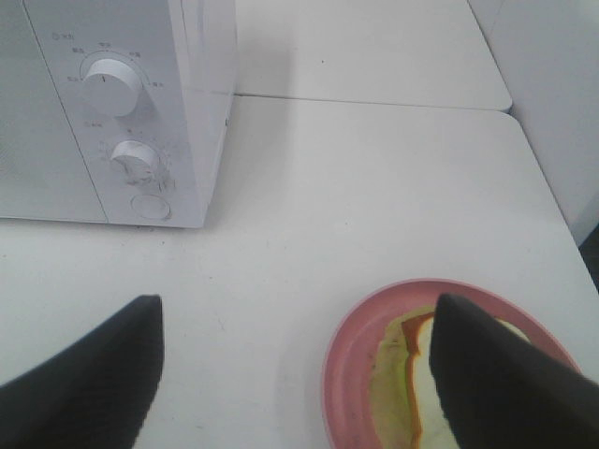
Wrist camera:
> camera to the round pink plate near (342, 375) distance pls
383 mm.
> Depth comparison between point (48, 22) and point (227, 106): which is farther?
Point (227, 106).
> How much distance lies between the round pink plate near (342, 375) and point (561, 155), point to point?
371 mm.
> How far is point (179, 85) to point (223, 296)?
195 mm.
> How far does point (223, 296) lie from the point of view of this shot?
432 mm.
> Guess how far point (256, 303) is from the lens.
430 mm.
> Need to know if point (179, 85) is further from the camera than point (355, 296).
No.
